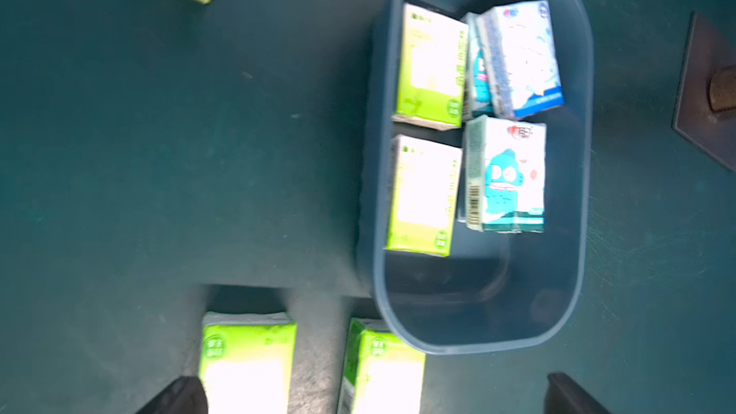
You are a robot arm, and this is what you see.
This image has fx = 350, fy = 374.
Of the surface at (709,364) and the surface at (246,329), the surface at (709,364) is lower.
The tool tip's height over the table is 146 millimeters.
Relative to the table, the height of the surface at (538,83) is 52 millimeters.
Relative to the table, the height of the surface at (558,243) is 47 millimeters.
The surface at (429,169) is 28 millimeters above the table.
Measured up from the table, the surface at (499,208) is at 50 millimeters.
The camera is 234 millimeters above the table.
